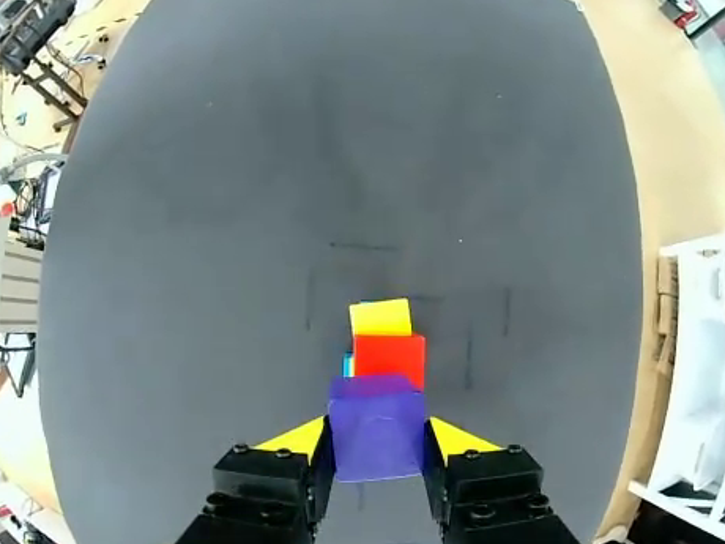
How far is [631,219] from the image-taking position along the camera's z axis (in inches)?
11.03

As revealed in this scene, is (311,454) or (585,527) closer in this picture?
(311,454)

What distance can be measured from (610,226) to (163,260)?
17.13 inches

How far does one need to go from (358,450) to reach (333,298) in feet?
0.54

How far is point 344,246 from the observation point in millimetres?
263

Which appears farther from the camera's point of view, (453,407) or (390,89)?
(390,89)

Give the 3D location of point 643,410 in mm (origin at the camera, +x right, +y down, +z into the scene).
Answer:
(1202, 573, 954)

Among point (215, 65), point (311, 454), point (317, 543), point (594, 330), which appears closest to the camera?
point (311, 454)

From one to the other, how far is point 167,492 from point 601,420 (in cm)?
43.9

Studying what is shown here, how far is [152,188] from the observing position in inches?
10.33

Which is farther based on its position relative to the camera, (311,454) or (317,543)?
(317,543)

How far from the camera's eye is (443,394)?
25.0 centimetres

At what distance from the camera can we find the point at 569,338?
0.26 m

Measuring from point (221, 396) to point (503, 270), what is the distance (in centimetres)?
25.9

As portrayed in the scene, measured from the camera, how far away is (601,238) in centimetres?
27.5

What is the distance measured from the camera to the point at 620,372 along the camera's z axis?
0.26 metres

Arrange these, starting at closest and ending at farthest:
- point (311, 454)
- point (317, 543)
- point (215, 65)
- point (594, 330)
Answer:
point (311, 454), point (317, 543), point (594, 330), point (215, 65)

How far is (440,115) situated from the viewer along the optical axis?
0.28 m

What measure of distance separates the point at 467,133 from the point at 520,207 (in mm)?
85

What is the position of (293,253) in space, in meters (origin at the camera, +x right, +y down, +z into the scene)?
(-0.054, -0.015, 0.260)

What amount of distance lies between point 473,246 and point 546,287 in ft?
0.26

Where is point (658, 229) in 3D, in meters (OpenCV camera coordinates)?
(1.329, -0.237, 1.066)

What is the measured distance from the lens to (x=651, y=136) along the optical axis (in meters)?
1.13
